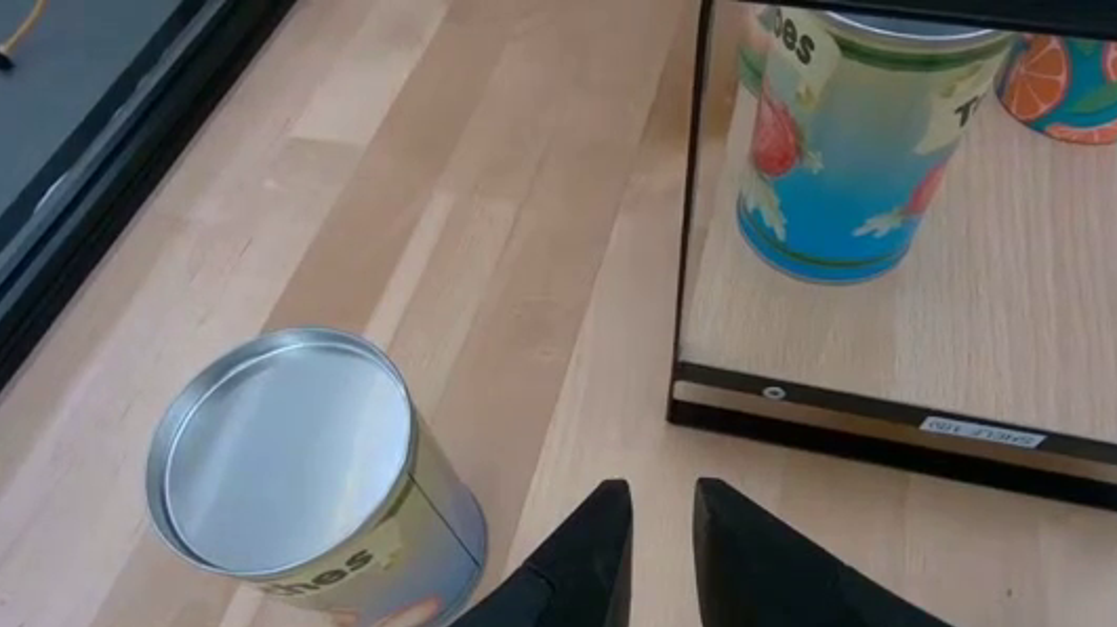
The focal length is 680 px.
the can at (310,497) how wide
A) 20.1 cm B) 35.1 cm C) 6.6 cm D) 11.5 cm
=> C
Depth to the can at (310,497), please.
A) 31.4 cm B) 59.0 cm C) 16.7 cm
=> C
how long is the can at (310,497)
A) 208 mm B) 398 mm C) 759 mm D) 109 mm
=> D
